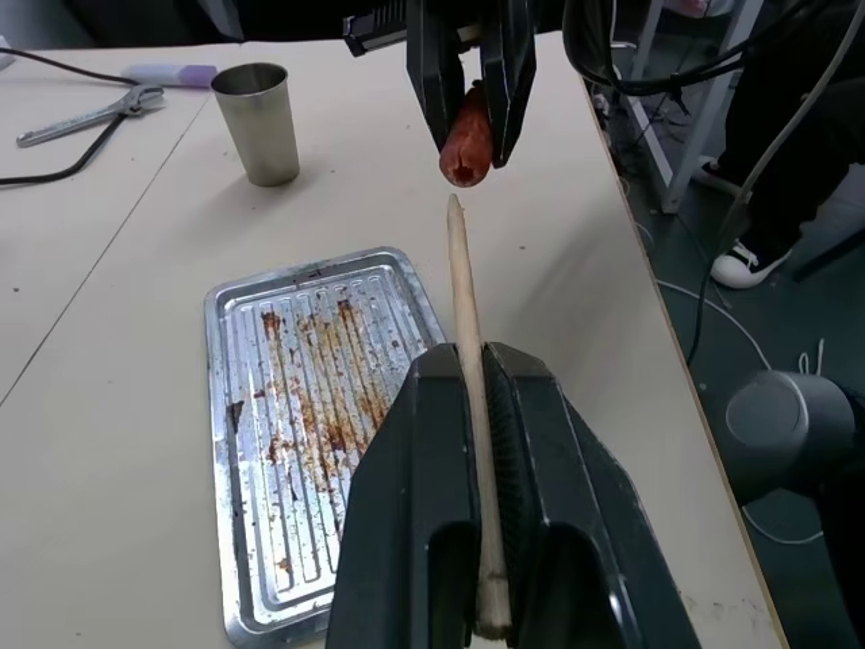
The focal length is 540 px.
**Question:** Could a parallel gripper set to 80 mm close around the steel cup? Answer in JSON.
**Answer:** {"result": true}

**Question:** I'm curious how long the steel cup is. [millimeters] Answer in JSON.
**Answer:** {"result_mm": 94}

**Question:** the depth at the steel cup (millimeters)? Answer in JSON.
**Answer:** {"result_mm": 407}

